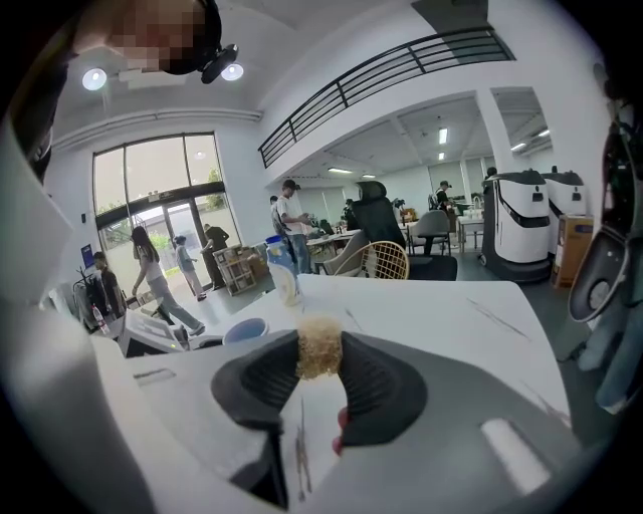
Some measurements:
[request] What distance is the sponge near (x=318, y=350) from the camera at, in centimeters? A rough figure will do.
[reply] about 9 cm
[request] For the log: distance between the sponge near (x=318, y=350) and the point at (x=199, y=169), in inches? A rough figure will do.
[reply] about 203 in
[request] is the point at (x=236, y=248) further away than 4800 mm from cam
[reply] no
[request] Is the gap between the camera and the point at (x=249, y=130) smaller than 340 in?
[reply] yes
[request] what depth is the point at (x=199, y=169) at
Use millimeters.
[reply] about 3107 mm
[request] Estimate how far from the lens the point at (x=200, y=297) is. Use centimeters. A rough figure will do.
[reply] about 280 cm
